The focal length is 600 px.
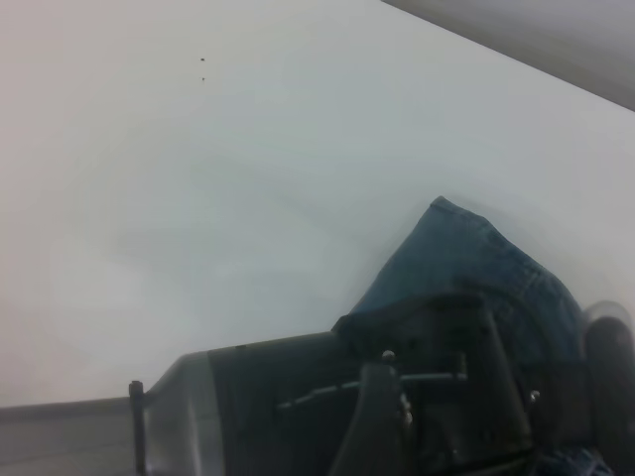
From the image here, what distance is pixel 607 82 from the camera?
0.581 meters

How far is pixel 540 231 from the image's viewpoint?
51.4 centimetres

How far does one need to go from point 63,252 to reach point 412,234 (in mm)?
348

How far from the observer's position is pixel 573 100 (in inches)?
21.93

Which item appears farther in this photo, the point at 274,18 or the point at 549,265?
the point at 274,18

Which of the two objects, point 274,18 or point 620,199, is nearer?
point 620,199

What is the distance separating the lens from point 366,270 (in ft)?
1.756

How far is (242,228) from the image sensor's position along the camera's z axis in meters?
0.578

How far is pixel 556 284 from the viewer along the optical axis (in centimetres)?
48.9

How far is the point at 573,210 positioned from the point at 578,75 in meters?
0.163

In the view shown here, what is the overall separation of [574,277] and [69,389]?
1.478ft

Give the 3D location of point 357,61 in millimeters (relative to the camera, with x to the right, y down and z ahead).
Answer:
(47, -187, 624)

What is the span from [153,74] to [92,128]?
89 mm

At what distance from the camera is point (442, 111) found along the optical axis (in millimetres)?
581

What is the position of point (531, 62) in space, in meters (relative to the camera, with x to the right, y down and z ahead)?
(0.221, -0.182, 0.614)

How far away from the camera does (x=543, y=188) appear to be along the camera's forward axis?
52.8cm

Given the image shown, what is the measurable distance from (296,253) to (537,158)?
9.13 inches

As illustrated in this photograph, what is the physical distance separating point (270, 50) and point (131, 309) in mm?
310

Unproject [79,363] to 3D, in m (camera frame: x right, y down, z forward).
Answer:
(-0.215, 0.111, 0.563)

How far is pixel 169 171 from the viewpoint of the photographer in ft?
2.039

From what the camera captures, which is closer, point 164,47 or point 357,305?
point 357,305
